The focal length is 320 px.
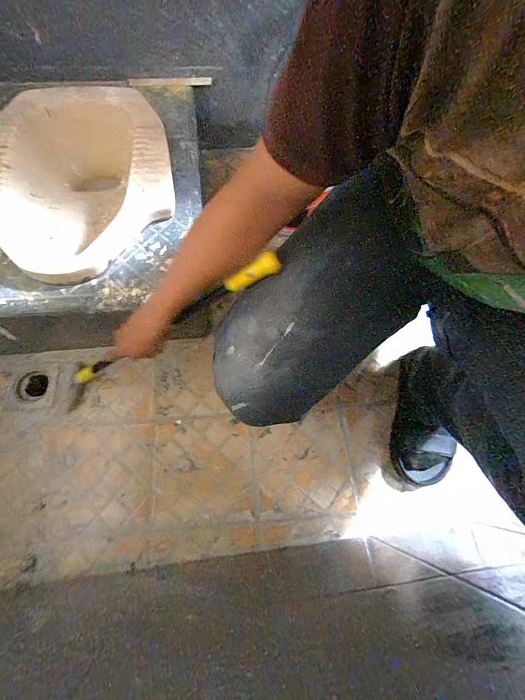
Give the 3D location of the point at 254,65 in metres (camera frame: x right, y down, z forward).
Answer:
(-0.017, -0.695, 0.702)

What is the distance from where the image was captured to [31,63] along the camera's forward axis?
0.647m

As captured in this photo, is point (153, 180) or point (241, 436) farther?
point (241, 436)

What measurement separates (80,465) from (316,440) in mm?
483

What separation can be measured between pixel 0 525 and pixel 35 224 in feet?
1.853

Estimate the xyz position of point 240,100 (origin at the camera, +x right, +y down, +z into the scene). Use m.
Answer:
(-0.054, -0.639, 0.743)

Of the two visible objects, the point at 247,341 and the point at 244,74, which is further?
the point at 244,74

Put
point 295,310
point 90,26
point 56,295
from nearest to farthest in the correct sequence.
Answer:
1. point 295,310
2. point 56,295
3. point 90,26

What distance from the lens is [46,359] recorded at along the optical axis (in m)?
0.695

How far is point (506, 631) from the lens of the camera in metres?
0.328

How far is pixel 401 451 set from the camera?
0.710 m

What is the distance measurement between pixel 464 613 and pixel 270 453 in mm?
382

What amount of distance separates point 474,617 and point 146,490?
516 mm

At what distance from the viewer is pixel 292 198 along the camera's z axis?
1.247 feet

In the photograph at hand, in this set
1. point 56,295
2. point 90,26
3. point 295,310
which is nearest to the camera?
point 295,310

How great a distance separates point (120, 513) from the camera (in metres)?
0.631

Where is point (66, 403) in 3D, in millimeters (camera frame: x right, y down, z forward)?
(-422, 110, 678)

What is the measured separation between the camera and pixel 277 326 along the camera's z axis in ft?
1.405

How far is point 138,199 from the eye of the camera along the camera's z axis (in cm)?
56.8

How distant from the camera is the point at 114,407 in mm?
687

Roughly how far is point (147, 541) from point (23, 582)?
0.215 m

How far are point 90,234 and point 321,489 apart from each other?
2.275 ft
